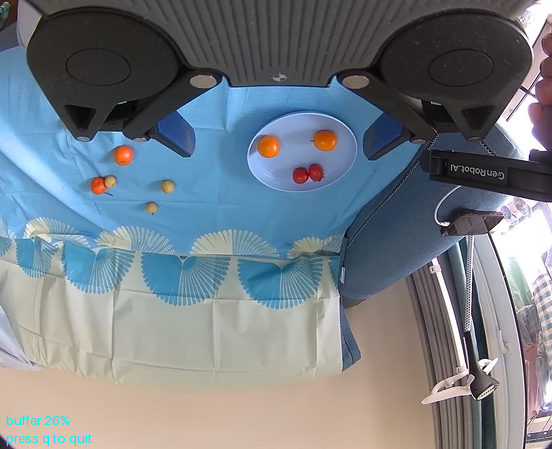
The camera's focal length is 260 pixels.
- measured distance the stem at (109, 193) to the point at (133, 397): 63.7 centimetres
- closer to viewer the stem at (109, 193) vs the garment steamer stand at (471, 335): the stem
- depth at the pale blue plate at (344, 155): 46.3 centimetres
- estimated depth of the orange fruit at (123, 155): 39.1 centimetres
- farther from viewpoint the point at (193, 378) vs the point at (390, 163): the point at (193, 378)
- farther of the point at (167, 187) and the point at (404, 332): the point at (404, 332)
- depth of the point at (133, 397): 57.6 centimetres
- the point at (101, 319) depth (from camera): 59.3 centimetres
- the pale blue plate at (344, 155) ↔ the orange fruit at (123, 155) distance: 40.6 centimetres
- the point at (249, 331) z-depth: 69.1 centimetres
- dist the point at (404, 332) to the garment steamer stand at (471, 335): 36.6 centimetres
